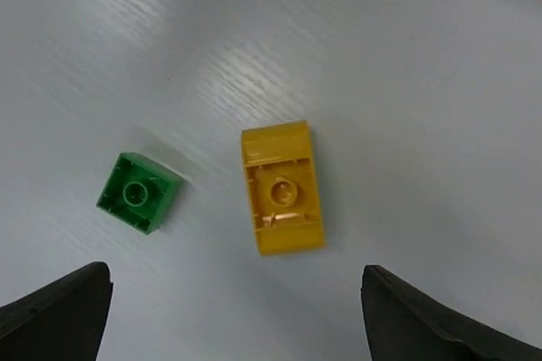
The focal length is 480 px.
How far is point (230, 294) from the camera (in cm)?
26.9
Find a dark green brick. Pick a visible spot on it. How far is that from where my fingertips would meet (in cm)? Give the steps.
Where the fingertips would meet: at (233, 274), depth ≈ 14.9 cm
Dark green brick: at (140, 191), depth ≈ 25.5 cm
Ahead = object depth - fingertip depth = 25.5 - 14.9 = 10.6 cm
Right of the fingertips ≈ -5.4 cm
Down from the fingertips ≈ -3.1 cm
Straight-line distance = √(ahead² + right² + down²) = √(10.6² + (-5.4)² + (-3.1)²) = 12.3 cm
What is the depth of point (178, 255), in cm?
26.9
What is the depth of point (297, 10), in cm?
24.2
